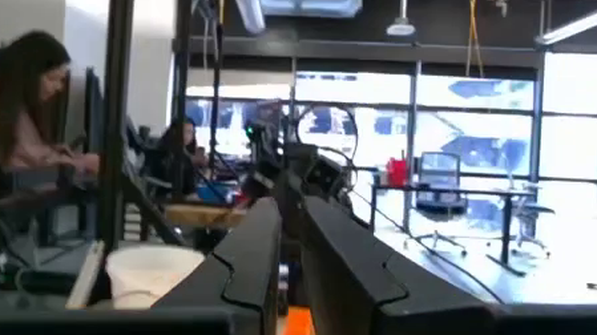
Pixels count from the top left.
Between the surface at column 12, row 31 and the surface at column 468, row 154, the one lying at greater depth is the surface at column 468, row 154.
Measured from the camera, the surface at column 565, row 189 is 5.14 m away.
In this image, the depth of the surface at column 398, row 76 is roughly 5.18 m.
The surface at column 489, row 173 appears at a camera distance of 5.20 m.
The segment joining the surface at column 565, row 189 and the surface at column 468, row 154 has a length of 1.10 m.
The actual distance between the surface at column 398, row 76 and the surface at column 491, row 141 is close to 1.30 m.
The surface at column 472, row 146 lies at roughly 5.19 m from the camera.
